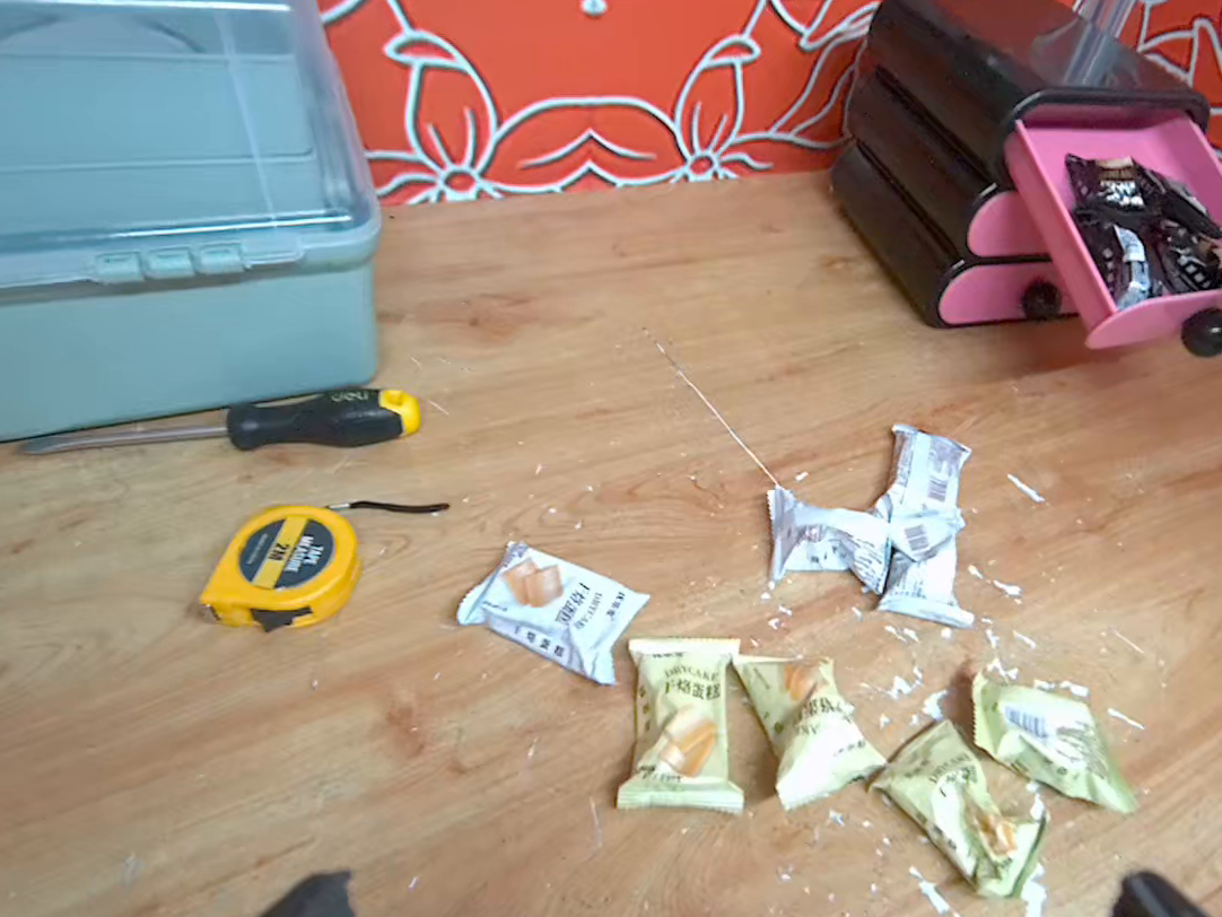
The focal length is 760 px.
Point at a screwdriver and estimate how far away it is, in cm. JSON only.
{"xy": [338, 417], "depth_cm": 42.5}
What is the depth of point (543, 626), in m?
0.366
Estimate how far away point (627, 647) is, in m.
0.382
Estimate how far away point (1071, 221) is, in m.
0.493
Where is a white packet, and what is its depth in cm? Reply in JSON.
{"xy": [541, 600], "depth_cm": 37.3}
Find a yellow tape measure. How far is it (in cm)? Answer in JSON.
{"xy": [285, 576], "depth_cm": 35.7}
